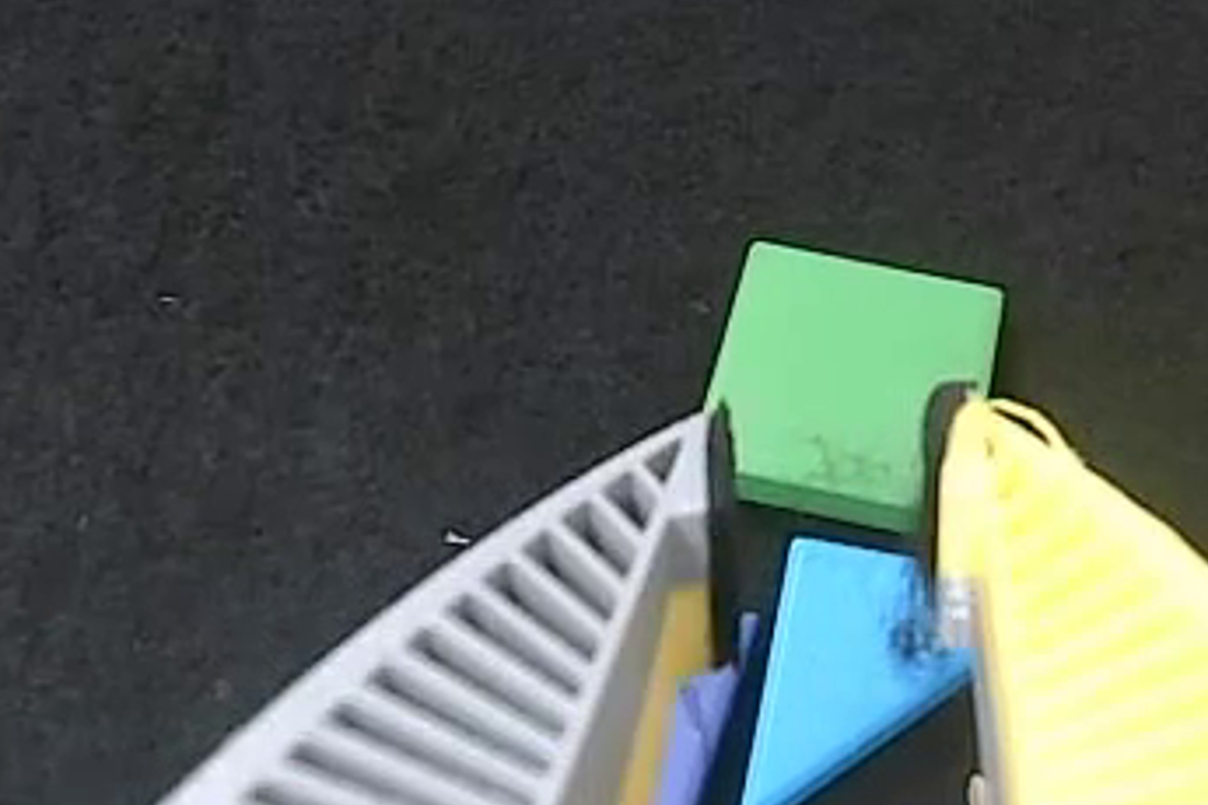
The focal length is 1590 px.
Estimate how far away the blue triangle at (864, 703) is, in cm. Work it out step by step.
True size ≈ 1.8 cm
Edge pixels: (765, 684), (927, 716)
Size in the image = √((927 - 765)² + (716 - 684)²) = 165 px
Depth = focal length × true size / size in the image = 1590 × 1.8 / 165 = 17.3 cm
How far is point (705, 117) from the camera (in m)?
0.236
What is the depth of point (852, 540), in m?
0.196
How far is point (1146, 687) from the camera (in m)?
0.100
